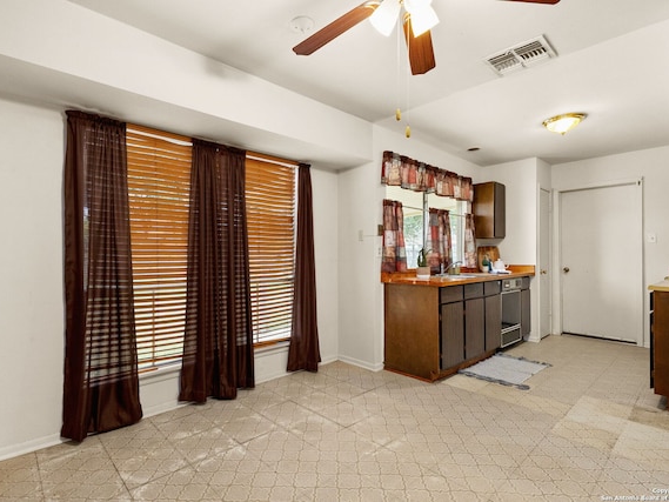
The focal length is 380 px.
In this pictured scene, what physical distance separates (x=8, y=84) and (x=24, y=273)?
1057 millimetres

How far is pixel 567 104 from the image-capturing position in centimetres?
330

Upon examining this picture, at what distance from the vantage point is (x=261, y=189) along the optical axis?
11.4ft

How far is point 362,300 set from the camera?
390 centimetres

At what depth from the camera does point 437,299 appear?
11.2 feet

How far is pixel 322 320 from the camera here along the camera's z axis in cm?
399

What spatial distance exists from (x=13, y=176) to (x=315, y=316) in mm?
2531

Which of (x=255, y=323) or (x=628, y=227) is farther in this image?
(x=628, y=227)

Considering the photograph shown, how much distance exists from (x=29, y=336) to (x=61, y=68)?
5.02 ft

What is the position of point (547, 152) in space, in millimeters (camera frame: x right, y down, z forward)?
(2609, -1213, 4789)

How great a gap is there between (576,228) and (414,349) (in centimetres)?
325

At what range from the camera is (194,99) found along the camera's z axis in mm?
2460

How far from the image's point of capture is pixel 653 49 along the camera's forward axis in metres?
2.45

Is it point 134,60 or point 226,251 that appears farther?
point 226,251

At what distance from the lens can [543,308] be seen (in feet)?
17.1

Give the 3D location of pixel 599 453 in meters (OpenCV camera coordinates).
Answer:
(1.52, 1.16, 2.25)

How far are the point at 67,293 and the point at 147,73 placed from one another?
142 cm

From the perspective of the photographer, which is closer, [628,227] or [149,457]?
[149,457]

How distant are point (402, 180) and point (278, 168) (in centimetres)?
130

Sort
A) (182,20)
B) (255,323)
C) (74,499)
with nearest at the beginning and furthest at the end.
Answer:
(74,499)
(182,20)
(255,323)

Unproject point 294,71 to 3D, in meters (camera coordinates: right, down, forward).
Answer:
(-0.29, -1.28, 2.73)

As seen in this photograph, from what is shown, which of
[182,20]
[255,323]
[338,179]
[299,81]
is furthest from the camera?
[338,179]

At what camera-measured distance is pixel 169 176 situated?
9.31 feet
